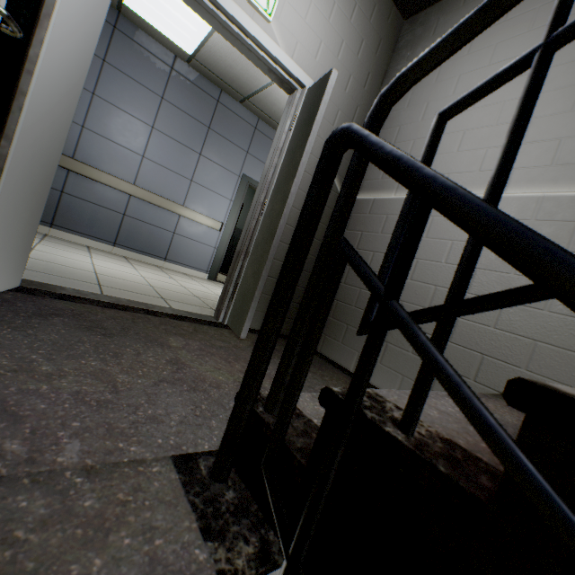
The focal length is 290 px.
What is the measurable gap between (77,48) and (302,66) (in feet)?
5.31

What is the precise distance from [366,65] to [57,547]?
11.7ft

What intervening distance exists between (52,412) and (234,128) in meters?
5.66

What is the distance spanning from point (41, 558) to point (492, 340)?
79.1 inches

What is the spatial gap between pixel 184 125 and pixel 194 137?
222 millimetres

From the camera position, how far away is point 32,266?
2.15m

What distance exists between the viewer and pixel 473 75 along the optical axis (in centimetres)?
217

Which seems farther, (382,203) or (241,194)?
(241,194)

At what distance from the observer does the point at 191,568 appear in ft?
1.69

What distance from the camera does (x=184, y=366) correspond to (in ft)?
4.42

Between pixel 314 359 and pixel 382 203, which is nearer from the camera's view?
pixel 314 359

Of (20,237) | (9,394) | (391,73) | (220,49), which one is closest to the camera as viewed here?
(9,394)

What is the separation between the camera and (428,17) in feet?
8.70

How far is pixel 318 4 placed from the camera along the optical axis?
7.55 ft

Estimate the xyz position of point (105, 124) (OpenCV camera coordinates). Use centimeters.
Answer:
(-269, -241, 425)

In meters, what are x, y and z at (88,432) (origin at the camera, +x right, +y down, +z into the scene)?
(-0.52, 0.38, 0.74)

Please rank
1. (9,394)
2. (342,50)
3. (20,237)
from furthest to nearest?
(342,50), (20,237), (9,394)

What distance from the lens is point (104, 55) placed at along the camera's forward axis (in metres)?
4.07

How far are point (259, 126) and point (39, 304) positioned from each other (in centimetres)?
529

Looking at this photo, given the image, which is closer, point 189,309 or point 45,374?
point 45,374

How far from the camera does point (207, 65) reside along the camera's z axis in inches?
178

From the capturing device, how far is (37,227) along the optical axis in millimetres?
1585

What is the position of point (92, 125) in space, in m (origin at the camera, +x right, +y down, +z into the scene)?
(-2.82, -2.35, 4.16)
